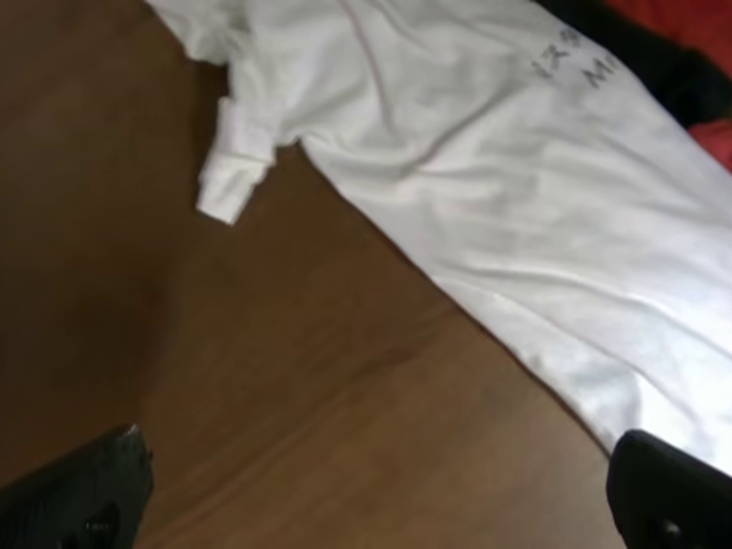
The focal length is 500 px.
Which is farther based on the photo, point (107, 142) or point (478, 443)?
point (107, 142)

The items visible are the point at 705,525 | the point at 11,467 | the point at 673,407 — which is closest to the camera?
the point at 705,525

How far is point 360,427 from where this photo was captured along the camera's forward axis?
12.08 inches

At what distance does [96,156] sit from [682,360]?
406mm

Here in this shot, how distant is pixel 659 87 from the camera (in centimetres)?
31.5

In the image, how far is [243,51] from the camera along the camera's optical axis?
31.0 cm

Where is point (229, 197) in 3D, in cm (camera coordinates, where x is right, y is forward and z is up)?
(-8.8, 32.4, 5.0)

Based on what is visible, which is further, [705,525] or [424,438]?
[424,438]

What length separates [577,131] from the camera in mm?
303

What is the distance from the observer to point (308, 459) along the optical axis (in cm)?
30.5

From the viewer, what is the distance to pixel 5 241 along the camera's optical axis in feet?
1.127

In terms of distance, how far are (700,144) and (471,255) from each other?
0.540ft

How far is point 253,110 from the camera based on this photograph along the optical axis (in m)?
0.307

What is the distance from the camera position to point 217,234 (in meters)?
0.336

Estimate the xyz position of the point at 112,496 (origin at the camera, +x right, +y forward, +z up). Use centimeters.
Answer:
(-4.2, 8.3, -3.7)

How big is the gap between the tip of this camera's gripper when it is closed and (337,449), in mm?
223

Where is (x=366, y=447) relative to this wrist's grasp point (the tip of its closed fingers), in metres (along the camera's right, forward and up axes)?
(-0.002, 0.209, -0.072)

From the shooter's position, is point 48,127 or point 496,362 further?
point 48,127

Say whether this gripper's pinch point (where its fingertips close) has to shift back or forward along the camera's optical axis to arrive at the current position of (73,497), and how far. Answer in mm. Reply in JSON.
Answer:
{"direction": "back", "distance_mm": 22}

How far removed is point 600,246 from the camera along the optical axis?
29.4 centimetres

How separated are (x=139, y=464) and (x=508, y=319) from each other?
0.810 ft

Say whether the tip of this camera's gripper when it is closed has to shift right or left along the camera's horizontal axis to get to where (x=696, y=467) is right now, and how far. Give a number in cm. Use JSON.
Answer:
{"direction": "right", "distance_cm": 4.8}

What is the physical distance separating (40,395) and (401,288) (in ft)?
0.795

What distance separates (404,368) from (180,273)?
0.161 m

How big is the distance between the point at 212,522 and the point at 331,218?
203 mm

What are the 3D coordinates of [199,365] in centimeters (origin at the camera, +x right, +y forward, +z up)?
(-10.7, 31.9, -5.8)

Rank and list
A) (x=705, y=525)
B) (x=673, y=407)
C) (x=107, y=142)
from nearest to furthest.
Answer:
1. (x=705, y=525)
2. (x=673, y=407)
3. (x=107, y=142)
